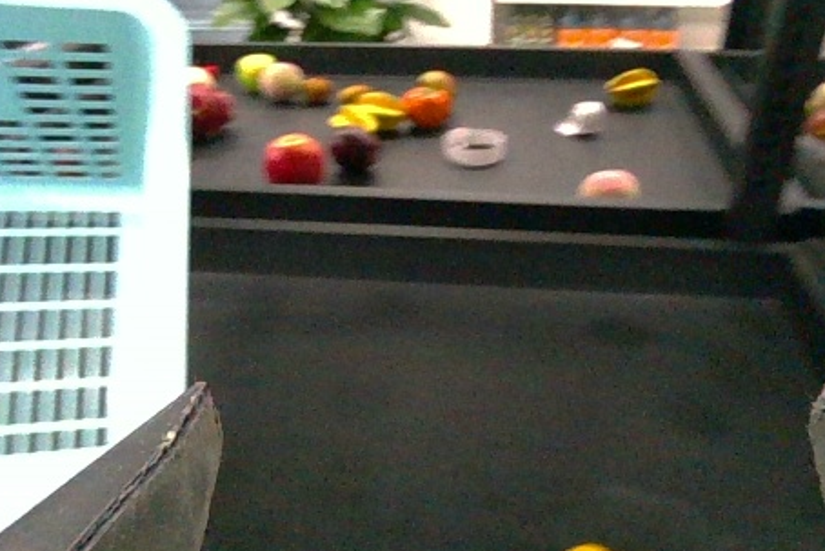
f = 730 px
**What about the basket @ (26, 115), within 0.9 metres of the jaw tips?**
Yes.

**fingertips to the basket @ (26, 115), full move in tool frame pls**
Left by 0.258 metres / down by 0.082 metres / forward by 0.333 metres.

